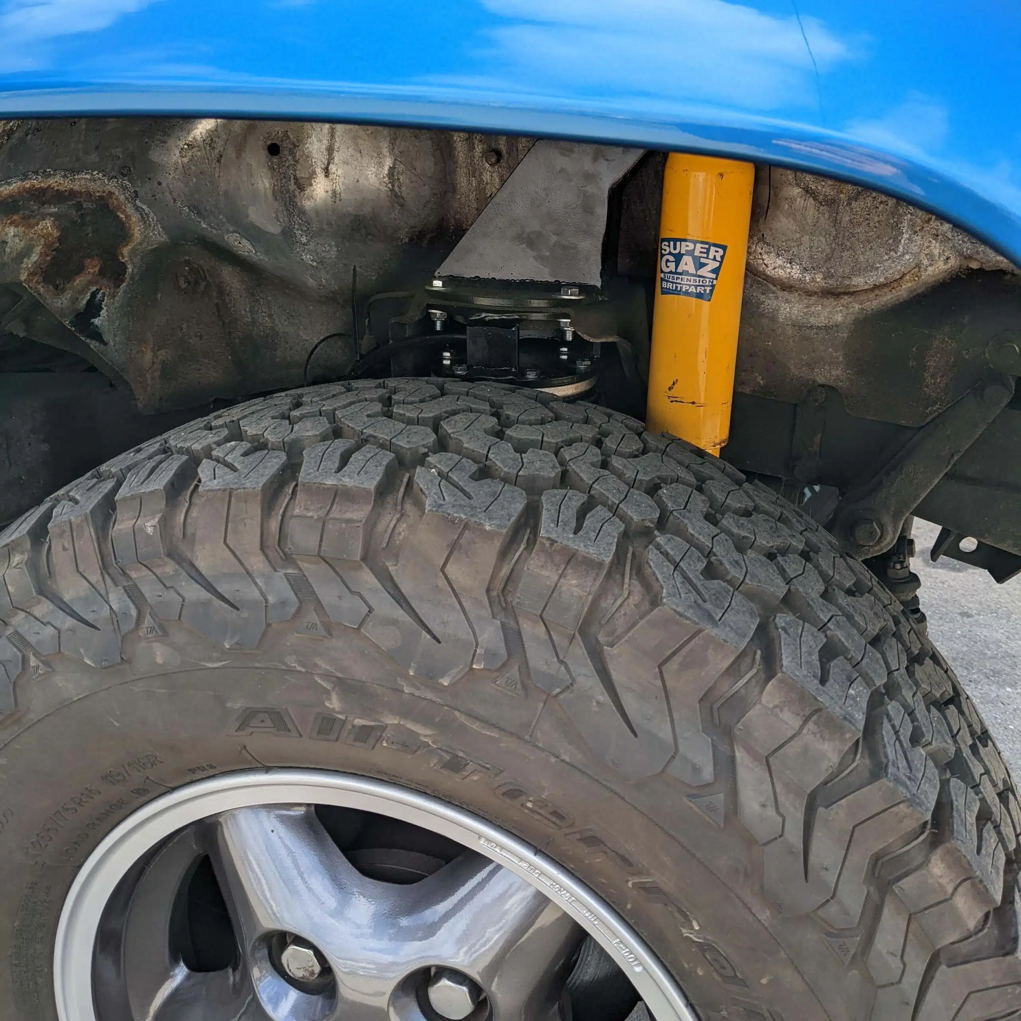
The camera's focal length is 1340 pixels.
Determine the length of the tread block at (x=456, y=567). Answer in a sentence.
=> Taking its longest dimension, the tread block at (x=456, y=567) measures about 0.122 m.
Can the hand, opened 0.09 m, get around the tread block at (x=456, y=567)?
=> Yes
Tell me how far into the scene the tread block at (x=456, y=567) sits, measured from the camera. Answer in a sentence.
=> From the lens, the tread block at (x=456, y=567) is about 0.728 m away.
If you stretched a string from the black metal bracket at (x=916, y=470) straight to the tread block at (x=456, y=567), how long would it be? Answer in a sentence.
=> In the real scene, the black metal bracket at (x=916, y=470) and the tread block at (x=456, y=567) are separated by 0.397 m, point to point.
